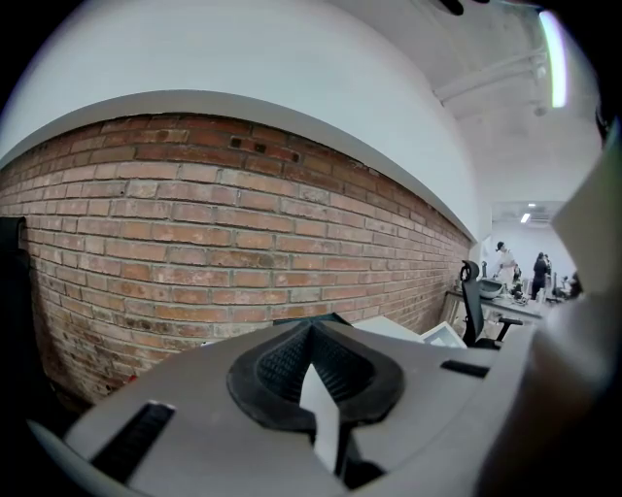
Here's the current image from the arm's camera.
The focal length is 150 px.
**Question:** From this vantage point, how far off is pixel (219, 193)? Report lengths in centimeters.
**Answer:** 36.7

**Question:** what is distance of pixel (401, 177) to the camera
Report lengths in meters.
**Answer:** 0.554

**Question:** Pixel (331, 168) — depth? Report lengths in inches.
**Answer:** 20.1

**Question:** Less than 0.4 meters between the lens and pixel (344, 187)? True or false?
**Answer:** False.

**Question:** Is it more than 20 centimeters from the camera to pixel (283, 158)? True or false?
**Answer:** True.

